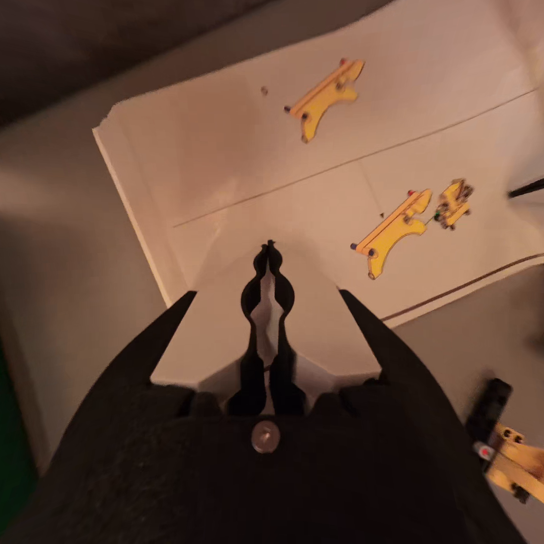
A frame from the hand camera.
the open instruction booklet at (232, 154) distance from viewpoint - 154 millimetres
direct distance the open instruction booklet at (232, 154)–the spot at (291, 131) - 41 millimetres
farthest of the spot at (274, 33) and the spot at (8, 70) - the spot at (274, 33)
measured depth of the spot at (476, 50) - 145 millimetres
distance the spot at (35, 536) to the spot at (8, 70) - 192 millimetres
